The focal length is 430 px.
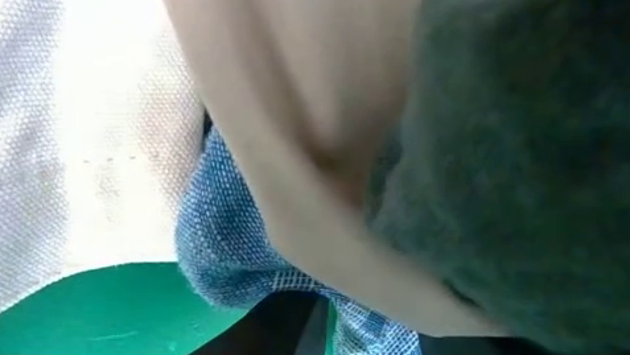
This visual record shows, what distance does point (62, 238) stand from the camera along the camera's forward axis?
3.59 inches

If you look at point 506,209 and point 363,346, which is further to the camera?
point 363,346

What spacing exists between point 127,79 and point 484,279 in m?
0.082

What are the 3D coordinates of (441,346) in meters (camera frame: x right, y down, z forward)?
(0.025, 0.034, 0.082)

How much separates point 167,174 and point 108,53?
2.8 cm

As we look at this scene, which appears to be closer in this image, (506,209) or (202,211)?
(506,209)

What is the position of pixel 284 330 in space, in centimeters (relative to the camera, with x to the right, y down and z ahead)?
(-0.5, 2.4, 6.6)

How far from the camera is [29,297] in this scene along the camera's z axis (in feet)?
0.307

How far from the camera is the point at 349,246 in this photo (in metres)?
0.090

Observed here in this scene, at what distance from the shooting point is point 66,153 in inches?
3.58

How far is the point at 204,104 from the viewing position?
0.100 metres

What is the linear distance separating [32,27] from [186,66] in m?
0.029

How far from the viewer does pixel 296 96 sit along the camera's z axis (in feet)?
0.316

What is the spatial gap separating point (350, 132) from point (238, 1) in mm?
36

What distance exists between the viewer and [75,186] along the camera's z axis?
3.63 inches

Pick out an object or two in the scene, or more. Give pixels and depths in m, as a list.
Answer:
- tan shirt [288,106]: 0.096 m
- blue-striped cloth [375,349]: 0.110 m

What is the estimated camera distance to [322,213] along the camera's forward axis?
0.092 m
